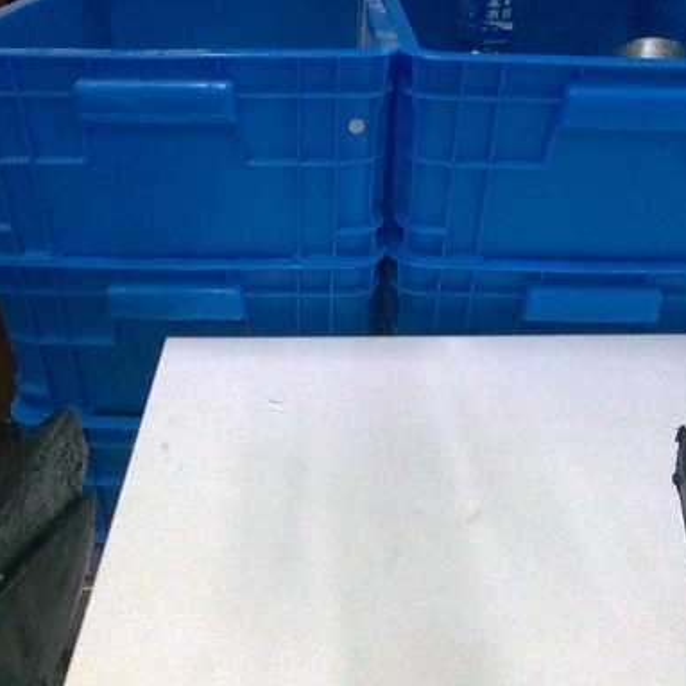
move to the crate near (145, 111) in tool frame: 5 inches to the left, then 3 inches down, then 15 inches forward
